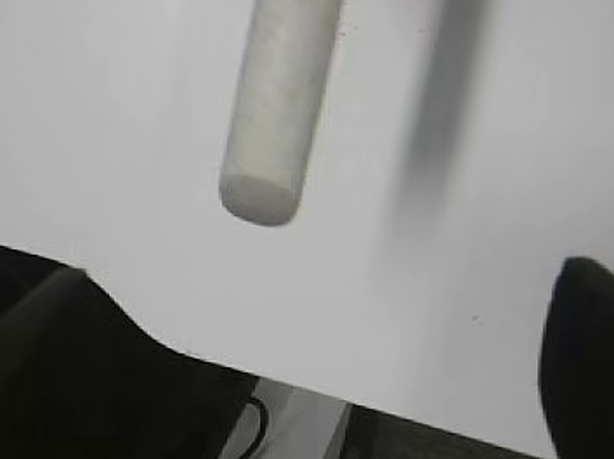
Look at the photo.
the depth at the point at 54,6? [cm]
32.8 cm
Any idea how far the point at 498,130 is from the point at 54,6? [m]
0.177 m
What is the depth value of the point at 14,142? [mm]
345 mm
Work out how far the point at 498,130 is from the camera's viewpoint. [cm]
31.5 cm
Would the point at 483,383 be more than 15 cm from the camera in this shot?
yes
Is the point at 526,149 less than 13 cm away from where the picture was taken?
no
